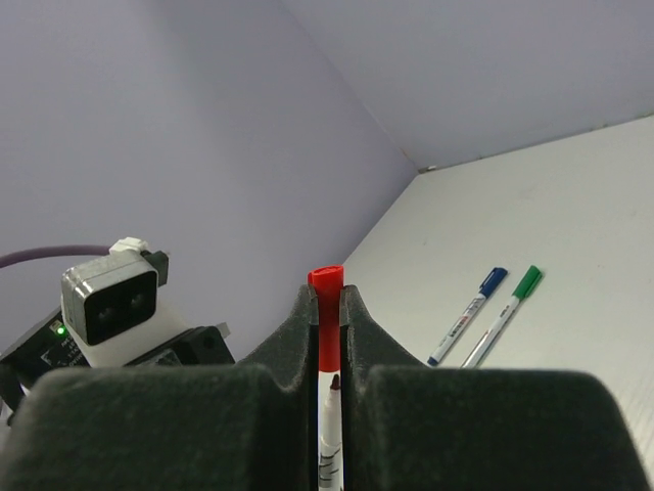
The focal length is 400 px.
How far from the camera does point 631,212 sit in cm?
39.8

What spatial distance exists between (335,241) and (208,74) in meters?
0.421

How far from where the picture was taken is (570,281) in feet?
1.275

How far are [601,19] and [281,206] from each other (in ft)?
1.938

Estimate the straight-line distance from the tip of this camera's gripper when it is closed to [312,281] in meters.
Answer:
0.010

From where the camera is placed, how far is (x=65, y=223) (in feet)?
2.249

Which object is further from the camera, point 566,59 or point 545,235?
point 566,59

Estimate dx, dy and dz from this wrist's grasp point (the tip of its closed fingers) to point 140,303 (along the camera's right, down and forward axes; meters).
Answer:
(-0.107, 0.013, 0.074)

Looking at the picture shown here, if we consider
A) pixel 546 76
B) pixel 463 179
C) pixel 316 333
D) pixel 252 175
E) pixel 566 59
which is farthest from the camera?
pixel 252 175

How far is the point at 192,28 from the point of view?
75.6 centimetres

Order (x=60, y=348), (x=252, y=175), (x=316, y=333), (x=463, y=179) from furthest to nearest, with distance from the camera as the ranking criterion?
(x=252, y=175), (x=463, y=179), (x=60, y=348), (x=316, y=333)

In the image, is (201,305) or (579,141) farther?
(201,305)

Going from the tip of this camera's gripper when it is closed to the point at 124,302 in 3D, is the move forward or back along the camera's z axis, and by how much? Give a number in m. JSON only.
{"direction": "forward", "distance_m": 0.065}

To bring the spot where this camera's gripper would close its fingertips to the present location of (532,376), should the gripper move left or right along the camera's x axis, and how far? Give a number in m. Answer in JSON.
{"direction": "right", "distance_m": 0.018}

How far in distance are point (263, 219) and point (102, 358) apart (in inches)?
24.49

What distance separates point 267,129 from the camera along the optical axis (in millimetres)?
820

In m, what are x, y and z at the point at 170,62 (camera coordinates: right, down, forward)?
(-0.306, -0.351, 0.743)

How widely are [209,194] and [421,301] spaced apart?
1.523ft

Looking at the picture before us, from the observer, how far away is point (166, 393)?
0.110 feet

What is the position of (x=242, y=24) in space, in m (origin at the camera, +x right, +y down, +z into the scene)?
(-0.182, -0.452, 0.793)

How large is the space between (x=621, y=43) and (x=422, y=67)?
0.311 metres

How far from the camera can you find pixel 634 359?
29.4 cm

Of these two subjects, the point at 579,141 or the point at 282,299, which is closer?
the point at 579,141

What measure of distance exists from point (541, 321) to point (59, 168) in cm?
76.0

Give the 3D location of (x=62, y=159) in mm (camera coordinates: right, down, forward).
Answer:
(-465, -157, 680)

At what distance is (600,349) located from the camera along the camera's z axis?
31.8 centimetres

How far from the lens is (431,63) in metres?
0.695
